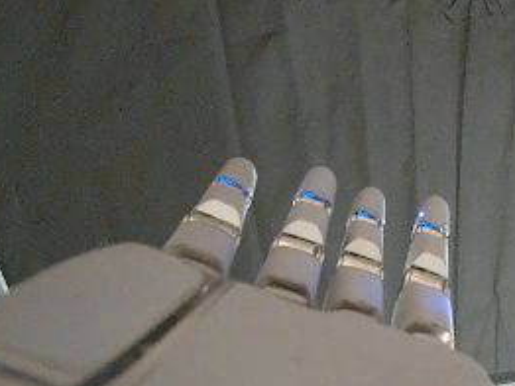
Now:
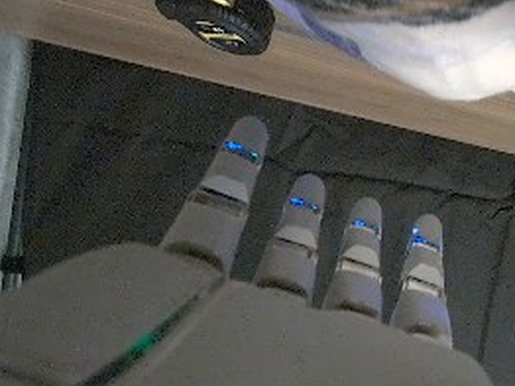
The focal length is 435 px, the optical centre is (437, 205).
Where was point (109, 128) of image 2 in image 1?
out of view
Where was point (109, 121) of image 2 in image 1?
out of view
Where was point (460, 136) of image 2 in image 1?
out of view
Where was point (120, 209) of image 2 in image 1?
[34, 68]
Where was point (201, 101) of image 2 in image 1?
out of view
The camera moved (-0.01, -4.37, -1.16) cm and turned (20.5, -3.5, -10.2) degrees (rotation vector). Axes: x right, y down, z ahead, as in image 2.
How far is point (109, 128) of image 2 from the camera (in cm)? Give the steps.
Match in image 1: out of view, so can't triangulate
Depth by eye ~ 65.6 cm
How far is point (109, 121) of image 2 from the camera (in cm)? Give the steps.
Match in image 1: out of view, so can't triangulate
Depth by eye ~ 65.4 cm
